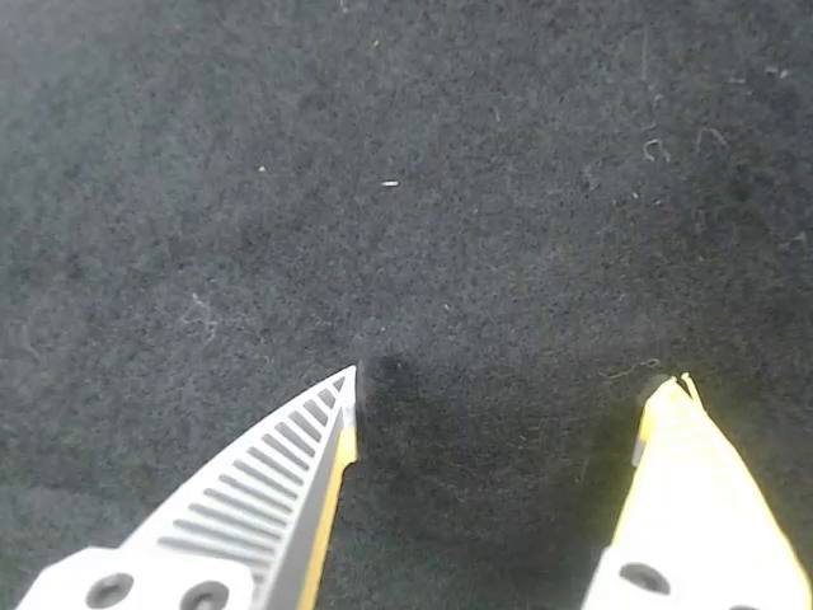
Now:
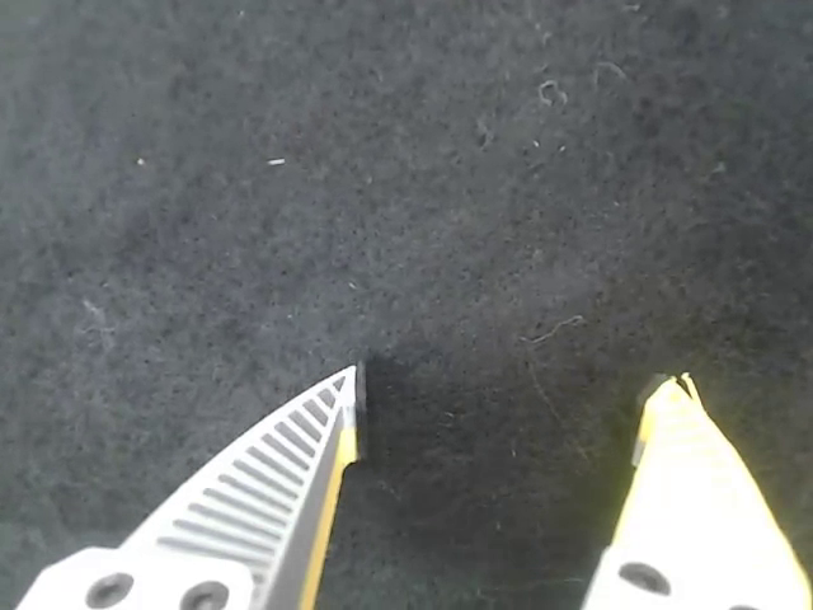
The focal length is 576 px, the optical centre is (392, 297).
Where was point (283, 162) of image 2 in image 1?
[397, 184]
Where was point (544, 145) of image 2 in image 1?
[642, 197]
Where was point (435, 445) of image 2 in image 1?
[504, 464]
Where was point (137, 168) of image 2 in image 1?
[258, 174]
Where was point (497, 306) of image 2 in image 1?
[579, 341]
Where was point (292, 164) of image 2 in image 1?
[405, 188]
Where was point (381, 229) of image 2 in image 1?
[480, 257]
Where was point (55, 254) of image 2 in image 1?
[169, 246]
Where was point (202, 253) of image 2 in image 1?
[309, 261]
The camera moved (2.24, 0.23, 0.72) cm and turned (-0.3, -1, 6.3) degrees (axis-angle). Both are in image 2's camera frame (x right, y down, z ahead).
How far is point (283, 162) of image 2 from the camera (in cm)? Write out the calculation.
Same point in image 1: (397, 184)
Lens distortion: small
With the camera's turn undone = (397, 184) rotated by (0.3, 1, -6.3) degrees = (394, 180)
Disparity in x = 394 - 283 = 111 px
Pixels from centre = 394 - 392 = 2 px
Depth = (focal length * move right - pixels from centre * move ahead) / disparity = (576 * 2.24 - 2 * 0.72) / 111 = (1290.24 - 1.44) / 111 = 1288.8 / 111 = 11.6 cm
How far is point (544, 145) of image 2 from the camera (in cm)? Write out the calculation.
Same point in image 1: (642, 197)
Lens distortion: small
With the camera's turn undone = (642, 197) rotated by (0.3, 1, -6.3) degrees = (641, 165)
Disparity in x = 641 - 544 = 97 px
Pixels from centre = 641 - 392 = 249 px
Depth = (focal length * move right - pixels from centre * move ahead) / disparity = (576 * 2.24 - 249 * 0.72) / 97 = (1290.24 - 179.28) / 97 = 1110.96 / 97 = 11.5 cm
